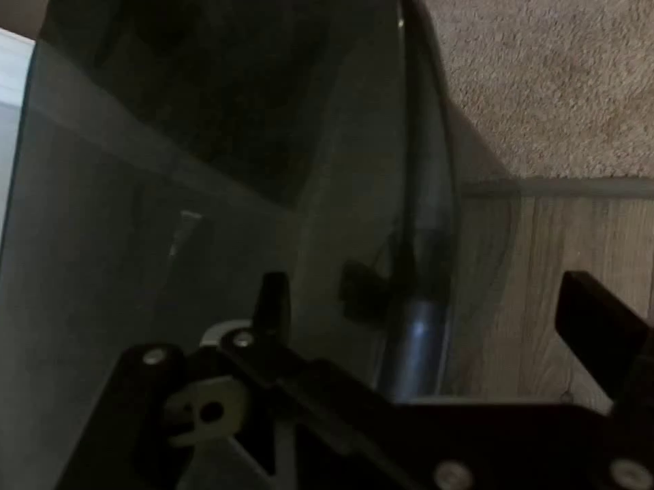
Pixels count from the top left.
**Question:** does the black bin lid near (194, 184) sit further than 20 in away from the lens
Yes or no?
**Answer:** No.

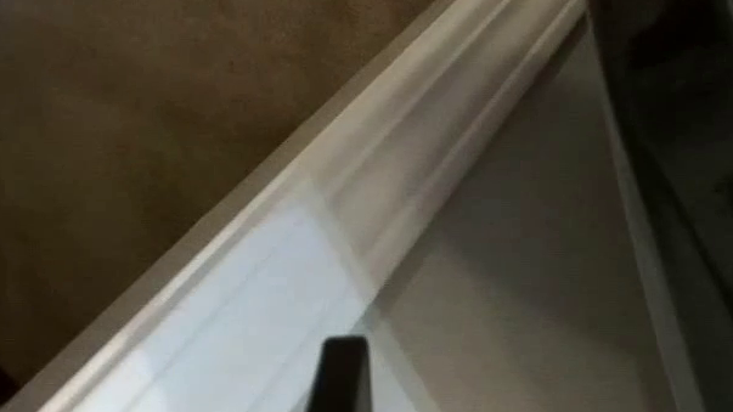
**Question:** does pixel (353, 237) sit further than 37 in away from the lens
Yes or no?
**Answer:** No.

